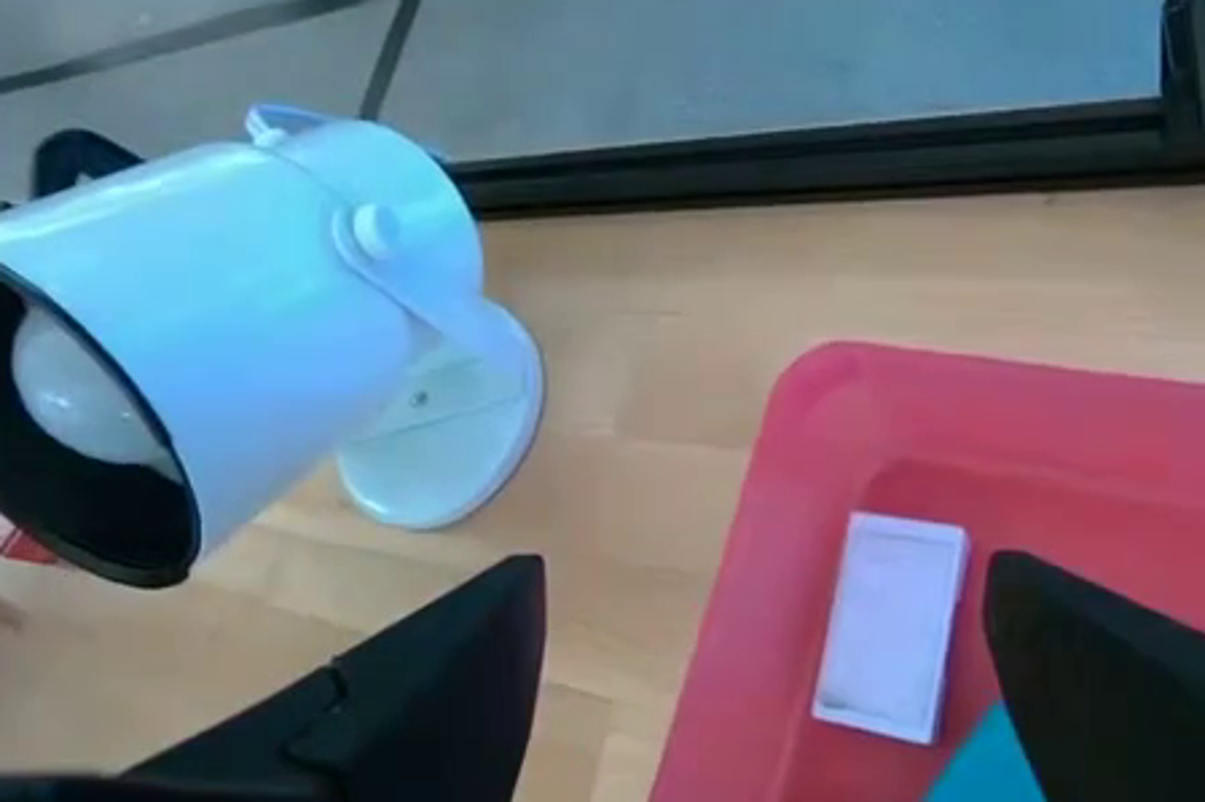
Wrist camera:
- true length of the white block (centimetres): 6.2
- the white block physical width (centimetres): 3.4
- depth reading for the white block (centimetres): 25.1
